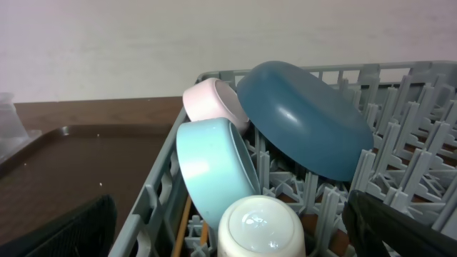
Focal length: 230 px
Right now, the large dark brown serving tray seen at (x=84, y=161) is 15.9 in from the gripper tips.
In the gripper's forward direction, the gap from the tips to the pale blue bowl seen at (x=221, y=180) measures 3.4 in.
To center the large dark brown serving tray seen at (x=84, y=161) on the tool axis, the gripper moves 10.0 in to the left and 6.1 in down.
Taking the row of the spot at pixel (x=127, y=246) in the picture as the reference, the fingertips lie above it.
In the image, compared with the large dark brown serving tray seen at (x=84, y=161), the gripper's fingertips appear lower.
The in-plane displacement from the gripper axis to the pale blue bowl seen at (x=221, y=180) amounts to 0.2 in to the left and 2.0 in down.
